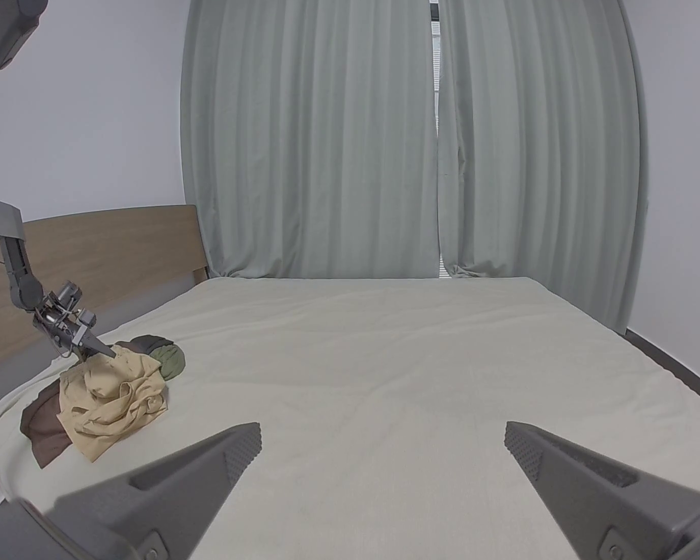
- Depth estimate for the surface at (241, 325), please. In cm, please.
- Approximately 89.7 cm.
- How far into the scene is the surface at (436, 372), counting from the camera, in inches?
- Approximately 22.7 in.
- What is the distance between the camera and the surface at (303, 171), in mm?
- Approximately 1418 mm.
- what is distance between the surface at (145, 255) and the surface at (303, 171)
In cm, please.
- Approximately 92.9 cm.
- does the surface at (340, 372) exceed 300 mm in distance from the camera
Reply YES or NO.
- YES.
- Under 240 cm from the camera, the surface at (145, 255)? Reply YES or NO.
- YES.
